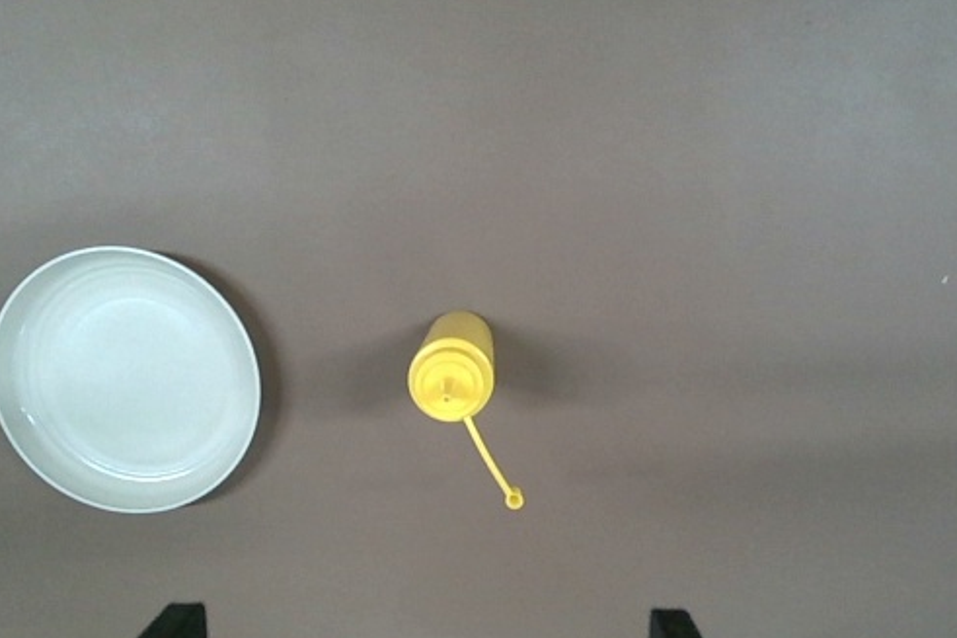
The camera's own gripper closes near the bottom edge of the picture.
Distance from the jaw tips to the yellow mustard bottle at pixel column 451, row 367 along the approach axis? 249 millimetres
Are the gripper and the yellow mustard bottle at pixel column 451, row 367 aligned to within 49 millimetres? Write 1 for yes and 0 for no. 1
